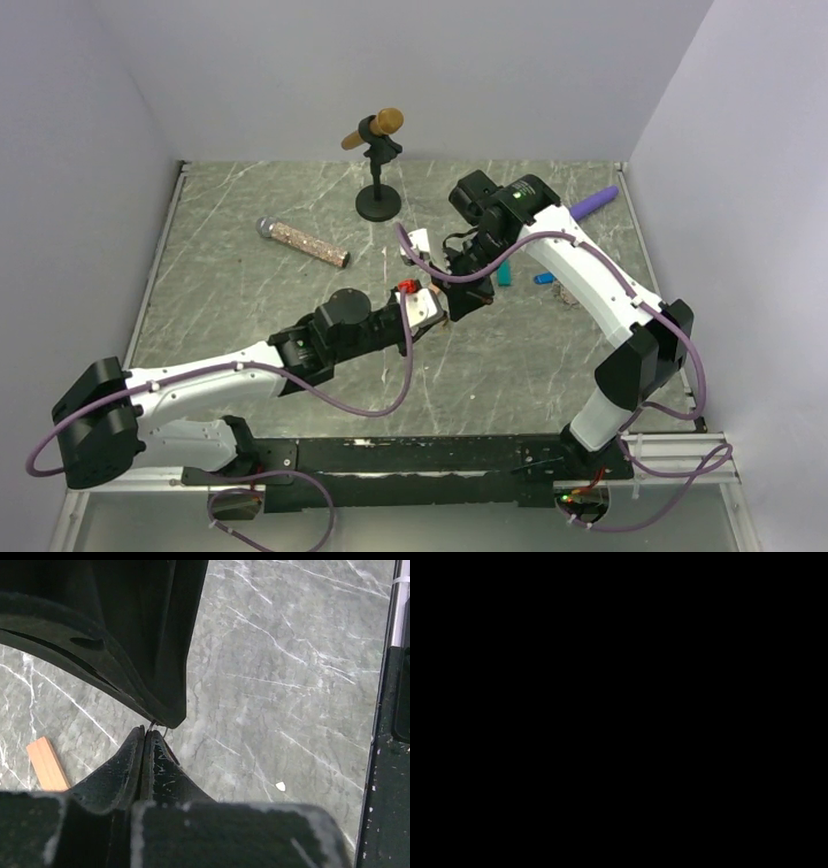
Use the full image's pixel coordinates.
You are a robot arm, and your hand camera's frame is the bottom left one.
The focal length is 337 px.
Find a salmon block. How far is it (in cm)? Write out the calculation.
Location: (48, 763)
Opposite edges: (34, 771), (59, 761)
Size in pixels = sqrt((59 - 34)**2 + (771 - 761)**2) = 27 px
Actual size ~ 2.9 cm
Depth = focal length * actual size / size in pixels = 337 * 2.9 / 27 = 36.2 cm
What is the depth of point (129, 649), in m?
0.11
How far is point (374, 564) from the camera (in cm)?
45.5
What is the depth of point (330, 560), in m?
0.47
